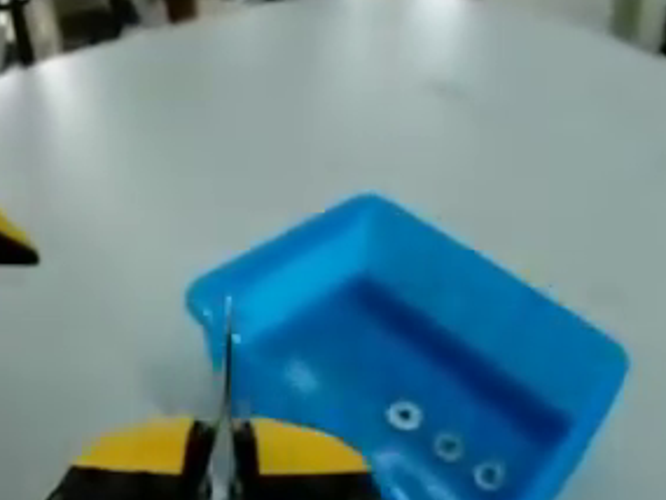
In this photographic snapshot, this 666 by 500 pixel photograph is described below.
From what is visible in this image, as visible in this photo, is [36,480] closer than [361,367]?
Yes

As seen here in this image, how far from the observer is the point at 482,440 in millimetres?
215

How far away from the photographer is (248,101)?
19.52 inches

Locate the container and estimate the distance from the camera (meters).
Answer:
[494, 360], 0.241 meters

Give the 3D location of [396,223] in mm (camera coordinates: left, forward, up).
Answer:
(-34, 263, 13)

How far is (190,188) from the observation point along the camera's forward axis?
36.5 centimetres

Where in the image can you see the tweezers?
(225, 384)

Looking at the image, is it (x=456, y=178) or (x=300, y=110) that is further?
(x=300, y=110)

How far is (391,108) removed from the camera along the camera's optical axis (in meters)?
0.494

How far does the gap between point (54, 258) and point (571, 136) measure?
48.6 cm

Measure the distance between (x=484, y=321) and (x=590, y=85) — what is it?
1.725 ft

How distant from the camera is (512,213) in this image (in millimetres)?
359

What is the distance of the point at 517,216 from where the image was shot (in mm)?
358

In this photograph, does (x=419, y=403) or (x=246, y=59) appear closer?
(x=419, y=403)

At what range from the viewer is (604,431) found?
0.717 ft

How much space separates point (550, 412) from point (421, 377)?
6.9 centimetres

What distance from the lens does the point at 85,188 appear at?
357 millimetres

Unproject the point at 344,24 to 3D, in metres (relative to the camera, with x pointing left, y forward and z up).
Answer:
(-0.031, 0.754, 0.363)

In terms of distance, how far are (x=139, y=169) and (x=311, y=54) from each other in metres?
0.339
